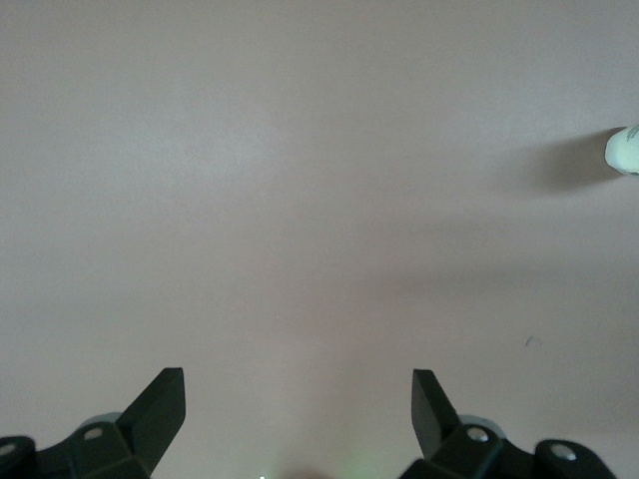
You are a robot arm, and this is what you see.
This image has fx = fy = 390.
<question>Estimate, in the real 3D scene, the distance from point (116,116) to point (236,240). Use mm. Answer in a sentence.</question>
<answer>The distance from point (116,116) to point (236,240) is 265 millimeters.</answer>
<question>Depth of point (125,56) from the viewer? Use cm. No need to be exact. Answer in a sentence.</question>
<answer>Looking through the camera, point (125,56) is about 58 centimeters away.</answer>
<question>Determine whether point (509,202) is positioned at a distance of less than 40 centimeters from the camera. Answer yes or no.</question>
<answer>No.</answer>
